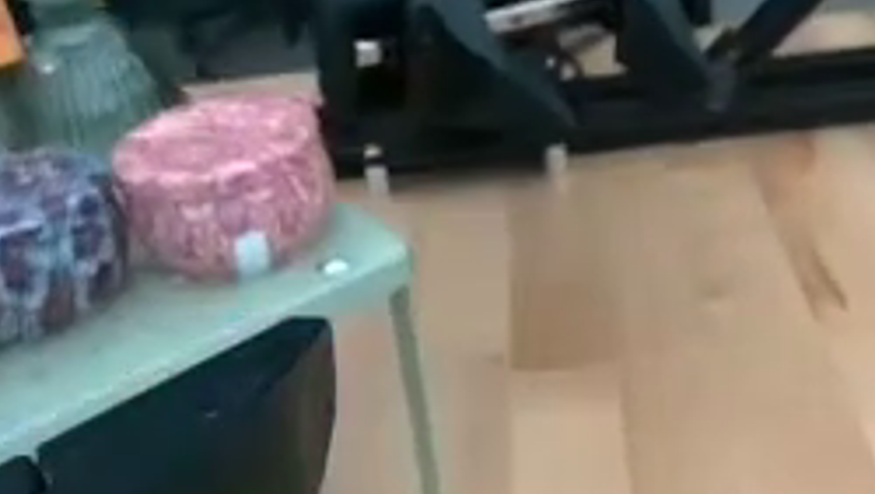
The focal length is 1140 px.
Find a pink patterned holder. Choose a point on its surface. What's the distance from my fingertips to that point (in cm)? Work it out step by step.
Where the fingertips would meet: at (675, 372), depth ≈ 11.0 cm
Pink patterned holder: at (222, 162), depth ≈ 32.9 cm
Ahead = object depth - fingertip depth = 32.9 - 11.0 = 21.9 cm
Right of the fingertips ≈ -11.1 cm
Down from the fingertips ≈ -2.2 cm
Distance = √(ahead² + right² + down²) = √(21.9² + (-11.1)² + (-2.2)²) = 24.7 cm
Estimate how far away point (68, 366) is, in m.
0.312
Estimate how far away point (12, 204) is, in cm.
31.2
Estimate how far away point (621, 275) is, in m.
0.571
